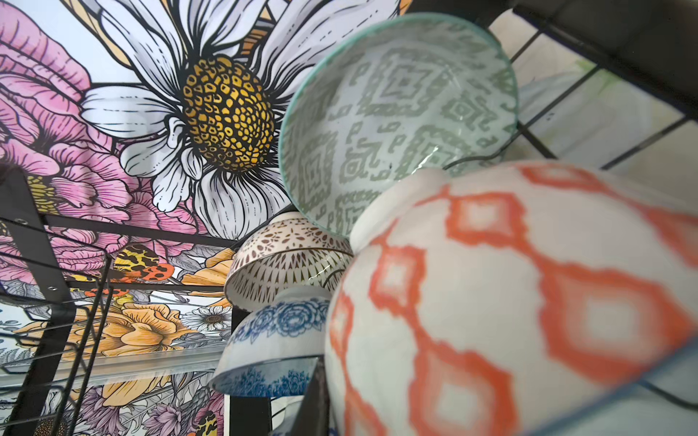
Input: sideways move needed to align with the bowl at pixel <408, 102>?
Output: Right 4.3 cm
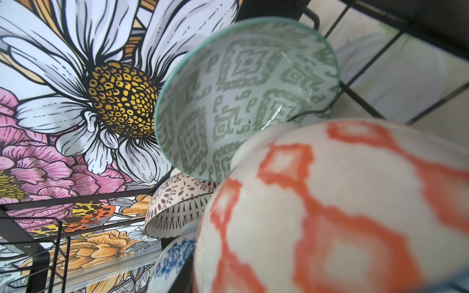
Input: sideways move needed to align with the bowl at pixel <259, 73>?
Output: Right 2.6 cm
